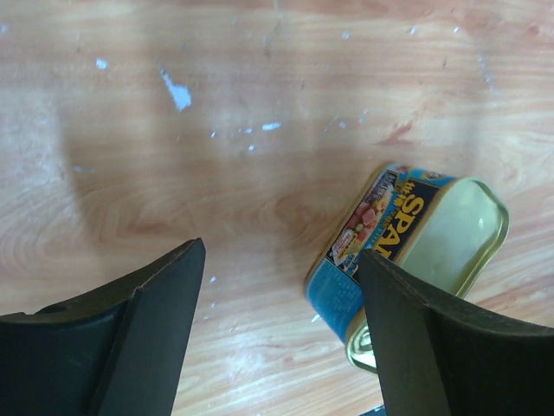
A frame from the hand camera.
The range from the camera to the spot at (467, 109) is 198 mm.
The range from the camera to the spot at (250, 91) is 145 mm.
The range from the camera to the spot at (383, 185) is 176 mm.
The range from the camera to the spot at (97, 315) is 69 mm.
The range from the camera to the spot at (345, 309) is 159 mm.
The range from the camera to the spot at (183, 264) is 120 mm.
